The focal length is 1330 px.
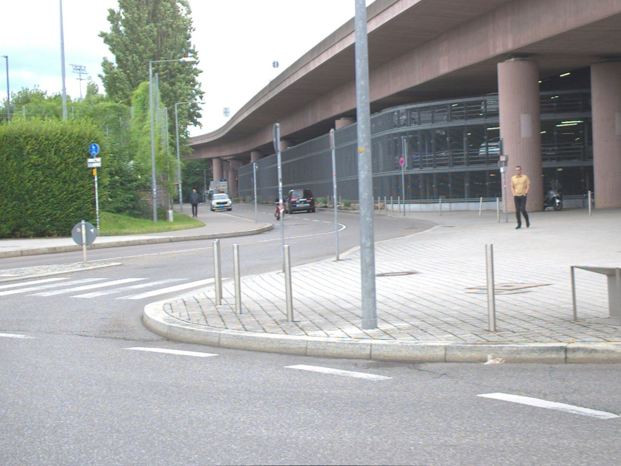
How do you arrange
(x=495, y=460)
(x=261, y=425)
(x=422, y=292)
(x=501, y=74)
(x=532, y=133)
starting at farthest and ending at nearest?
(x=501, y=74)
(x=532, y=133)
(x=422, y=292)
(x=261, y=425)
(x=495, y=460)

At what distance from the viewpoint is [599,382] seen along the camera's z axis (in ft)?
36.8

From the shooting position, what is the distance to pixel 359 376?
1225 centimetres

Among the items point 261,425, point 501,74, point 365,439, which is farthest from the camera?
point 501,74

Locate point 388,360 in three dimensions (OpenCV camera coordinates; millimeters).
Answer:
(786, 1274, 13383)

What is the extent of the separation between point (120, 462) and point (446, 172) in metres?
70.7

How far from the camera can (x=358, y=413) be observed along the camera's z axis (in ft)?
32.9

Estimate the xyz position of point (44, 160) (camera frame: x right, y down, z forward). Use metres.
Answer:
(-9.12, -2.48, 45.60)

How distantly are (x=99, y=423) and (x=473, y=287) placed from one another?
36.1 ft

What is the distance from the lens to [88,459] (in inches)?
330

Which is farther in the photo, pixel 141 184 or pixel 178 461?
pixel 141 184

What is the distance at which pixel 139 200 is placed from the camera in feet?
219

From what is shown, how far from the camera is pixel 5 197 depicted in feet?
148

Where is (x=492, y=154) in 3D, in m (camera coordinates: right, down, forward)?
(10.43, -4.46, 76.33)

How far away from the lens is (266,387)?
458 inches

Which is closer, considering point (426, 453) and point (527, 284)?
point (426, 453)

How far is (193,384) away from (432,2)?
5385 centimetres

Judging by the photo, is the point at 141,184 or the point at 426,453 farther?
the point at 141,184

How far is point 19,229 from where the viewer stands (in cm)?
4554

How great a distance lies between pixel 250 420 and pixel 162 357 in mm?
4836

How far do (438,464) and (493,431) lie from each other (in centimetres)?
110

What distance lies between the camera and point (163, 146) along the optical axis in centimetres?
7401

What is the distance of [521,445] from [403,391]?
2762mm
